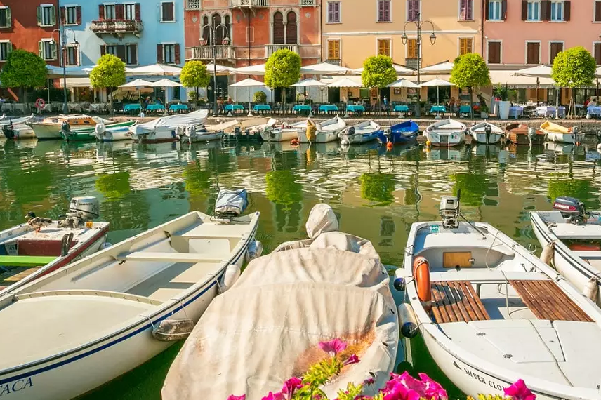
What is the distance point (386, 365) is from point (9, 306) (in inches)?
169

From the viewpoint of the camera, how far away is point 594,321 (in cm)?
604

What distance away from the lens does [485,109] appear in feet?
123

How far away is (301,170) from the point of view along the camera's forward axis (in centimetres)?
2465

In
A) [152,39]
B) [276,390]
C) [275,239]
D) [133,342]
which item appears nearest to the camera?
[276,390]

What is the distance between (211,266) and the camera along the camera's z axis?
386 inches

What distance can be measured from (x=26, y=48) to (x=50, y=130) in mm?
17984

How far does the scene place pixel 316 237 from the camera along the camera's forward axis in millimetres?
8398

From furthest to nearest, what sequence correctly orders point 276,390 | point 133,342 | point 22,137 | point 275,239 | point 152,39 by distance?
point 152,39, point 22,137, point 275,239, point 133,342, point 276,390

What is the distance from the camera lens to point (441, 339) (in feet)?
19.3

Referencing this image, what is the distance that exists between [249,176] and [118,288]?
581 inches

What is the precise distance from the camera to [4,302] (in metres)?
7.24

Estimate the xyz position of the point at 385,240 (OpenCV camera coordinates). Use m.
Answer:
(1.88, 0.87, 13.31)

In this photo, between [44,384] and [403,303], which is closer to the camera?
[44,384]

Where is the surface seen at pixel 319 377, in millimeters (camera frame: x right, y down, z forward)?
(106, 882, 3125)

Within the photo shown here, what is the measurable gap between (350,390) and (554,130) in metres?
30.7

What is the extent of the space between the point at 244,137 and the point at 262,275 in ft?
94.1

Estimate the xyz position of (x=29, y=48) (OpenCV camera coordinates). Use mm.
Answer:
(-21177, -12140, 51271)

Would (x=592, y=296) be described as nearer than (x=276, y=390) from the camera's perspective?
No

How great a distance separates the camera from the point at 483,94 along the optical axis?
40.3 m

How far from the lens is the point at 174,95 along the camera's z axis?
4687 cm

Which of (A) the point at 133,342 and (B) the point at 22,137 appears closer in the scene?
(A) the point at 133,342

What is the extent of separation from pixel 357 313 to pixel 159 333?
2327 millimetres
